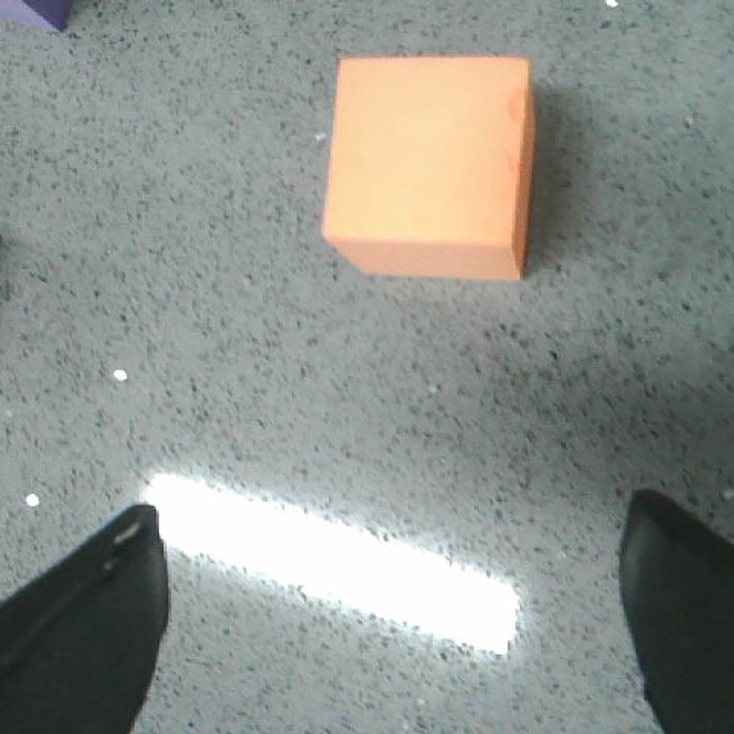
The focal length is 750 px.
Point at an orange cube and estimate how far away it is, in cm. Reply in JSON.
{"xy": [435, 130], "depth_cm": 23.6}
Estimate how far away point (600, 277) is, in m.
0.281
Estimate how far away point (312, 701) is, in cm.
28.5
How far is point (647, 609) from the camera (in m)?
0.107
